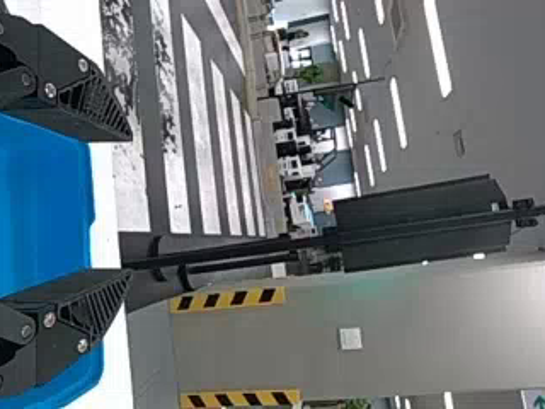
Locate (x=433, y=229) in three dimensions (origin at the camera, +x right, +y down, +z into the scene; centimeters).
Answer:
(66.9, 10.3, 157.5)

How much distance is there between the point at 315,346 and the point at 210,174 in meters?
2.171

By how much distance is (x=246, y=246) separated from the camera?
5.450ft

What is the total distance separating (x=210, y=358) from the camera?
7.871 ft

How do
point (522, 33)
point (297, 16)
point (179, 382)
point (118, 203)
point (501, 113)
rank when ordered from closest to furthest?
1. point (118, 203)
2. point (179, 382)
3. point (522, 33)
4. point (501, 113)
5. point (297, 16)

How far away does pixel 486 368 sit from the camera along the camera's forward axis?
85.40 inches

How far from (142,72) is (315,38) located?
5794mm

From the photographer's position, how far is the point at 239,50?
6757mm

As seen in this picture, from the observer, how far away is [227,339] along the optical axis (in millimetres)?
2394

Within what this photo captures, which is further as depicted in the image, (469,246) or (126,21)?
(126,21)

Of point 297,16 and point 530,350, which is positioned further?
point 297,16

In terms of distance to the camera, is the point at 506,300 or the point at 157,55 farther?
the point at 157,55

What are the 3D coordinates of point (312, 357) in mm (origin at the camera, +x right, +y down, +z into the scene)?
(245, 948, 2311)

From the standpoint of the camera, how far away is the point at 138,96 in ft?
8.078

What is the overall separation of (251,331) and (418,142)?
4684mm

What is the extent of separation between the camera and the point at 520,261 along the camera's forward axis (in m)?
2.256

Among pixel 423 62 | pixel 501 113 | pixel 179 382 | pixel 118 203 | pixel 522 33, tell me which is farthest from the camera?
pixel 423 62

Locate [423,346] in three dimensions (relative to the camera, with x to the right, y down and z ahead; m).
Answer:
(0.887, 0.842, 2.224)

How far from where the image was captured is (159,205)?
8.410 feet

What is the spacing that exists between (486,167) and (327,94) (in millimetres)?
4326

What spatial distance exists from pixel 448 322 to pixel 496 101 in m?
2.160

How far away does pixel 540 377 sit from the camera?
2126 millimetres

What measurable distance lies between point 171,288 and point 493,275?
2034 mm
